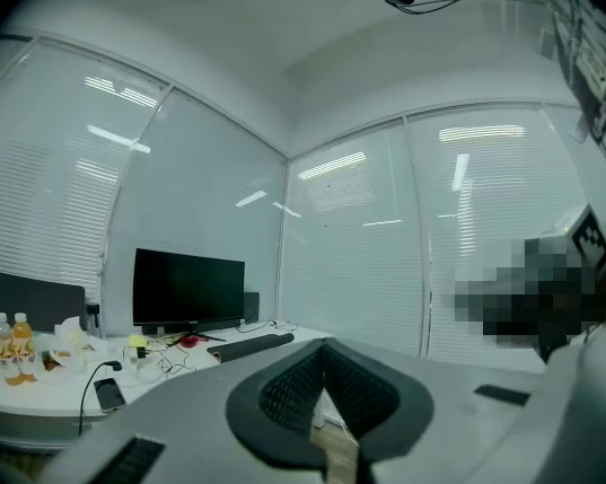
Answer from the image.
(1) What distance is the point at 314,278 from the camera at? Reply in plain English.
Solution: From the lens, the point at 314,278 is about 127.8 cm away.
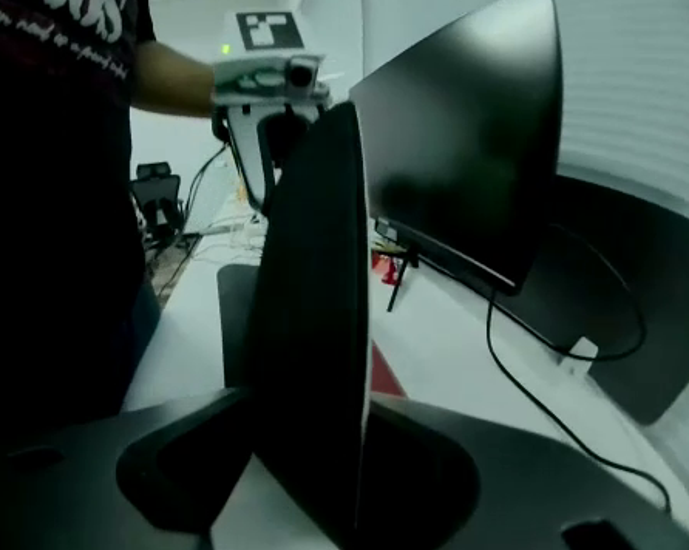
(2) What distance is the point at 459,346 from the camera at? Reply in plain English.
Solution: From the lens, the point at 459,346 is about 32.2 cm away.
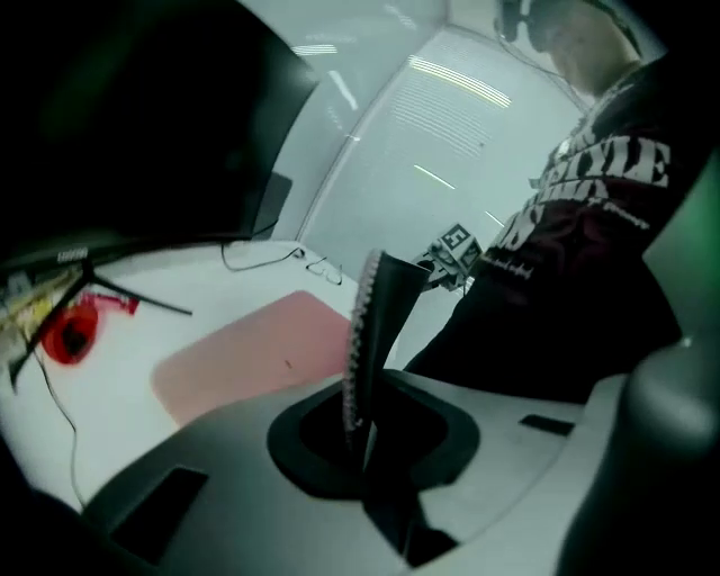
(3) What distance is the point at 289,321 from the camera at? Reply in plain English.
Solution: From the lens, the point at 289,321 is about 33.2 cm away.
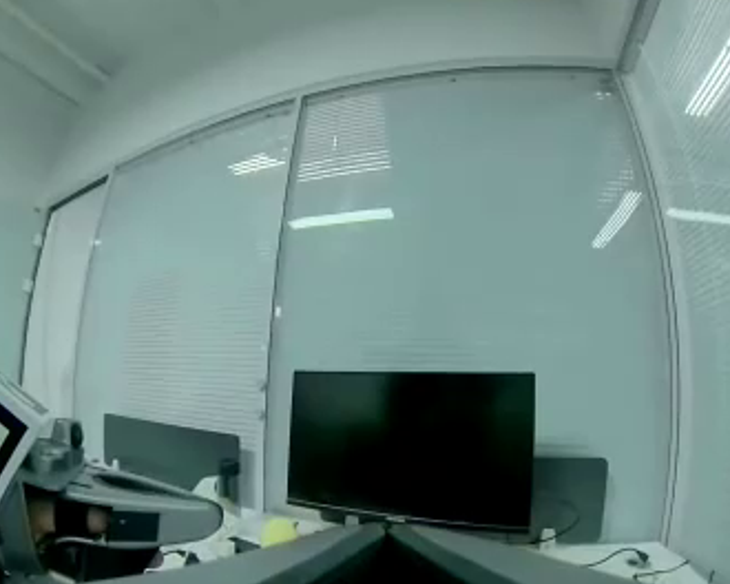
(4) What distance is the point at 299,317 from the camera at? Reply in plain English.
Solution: From the lens, the point at 299,317 is about 108.4 cm away.
